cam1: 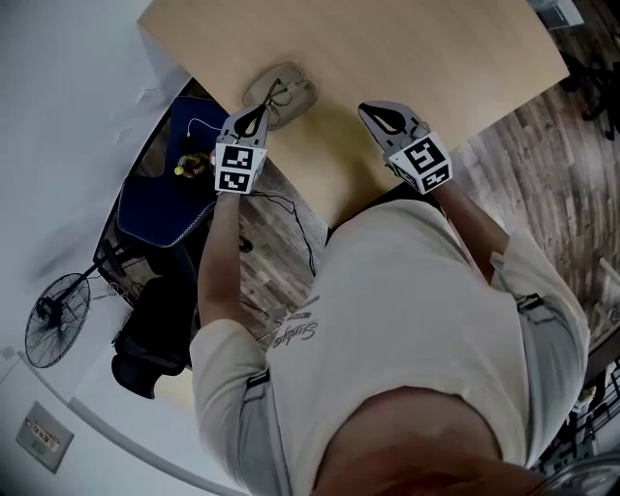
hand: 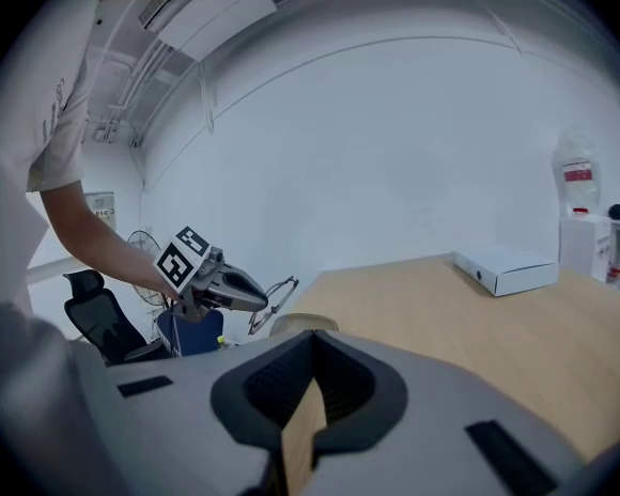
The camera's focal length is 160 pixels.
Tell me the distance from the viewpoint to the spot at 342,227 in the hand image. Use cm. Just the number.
85.1
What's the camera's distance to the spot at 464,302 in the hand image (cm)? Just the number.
29.2
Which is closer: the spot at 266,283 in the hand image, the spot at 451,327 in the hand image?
spot at 451,327 in the hand image
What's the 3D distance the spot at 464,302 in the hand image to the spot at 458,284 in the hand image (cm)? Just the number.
11.3
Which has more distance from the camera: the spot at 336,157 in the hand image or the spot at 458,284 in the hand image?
spot at 336,157 in the hand image
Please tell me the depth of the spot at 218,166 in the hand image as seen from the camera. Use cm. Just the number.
109.9
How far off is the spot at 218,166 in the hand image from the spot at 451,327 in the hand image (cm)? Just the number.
153.2
